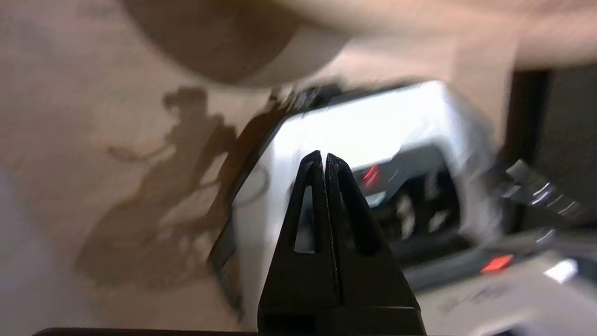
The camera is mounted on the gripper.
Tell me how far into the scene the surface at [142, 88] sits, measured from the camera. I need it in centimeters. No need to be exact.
67 centimeters.
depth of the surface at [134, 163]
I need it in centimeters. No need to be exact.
72 centimeters.
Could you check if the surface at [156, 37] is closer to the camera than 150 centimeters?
Yes.
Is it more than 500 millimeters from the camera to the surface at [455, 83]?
Yes.
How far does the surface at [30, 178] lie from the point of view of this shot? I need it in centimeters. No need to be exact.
69 centimeters.
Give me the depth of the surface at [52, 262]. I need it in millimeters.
771 millimeters.
